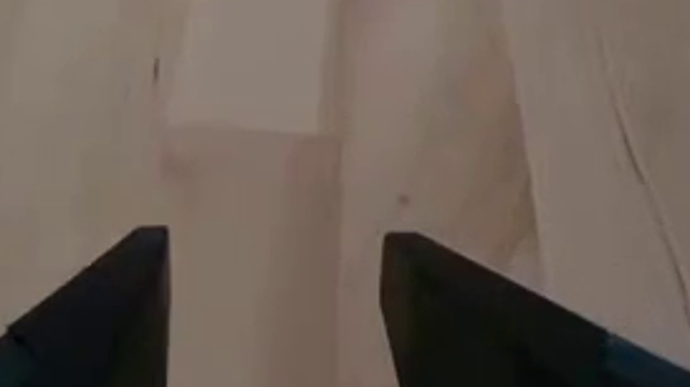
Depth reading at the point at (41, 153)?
~20.2 cm

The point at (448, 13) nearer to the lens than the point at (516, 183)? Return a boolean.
false

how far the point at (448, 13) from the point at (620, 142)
~5.9 cm

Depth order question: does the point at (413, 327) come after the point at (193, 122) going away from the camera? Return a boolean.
false

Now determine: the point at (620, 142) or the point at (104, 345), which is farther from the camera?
the point at (620, 142)

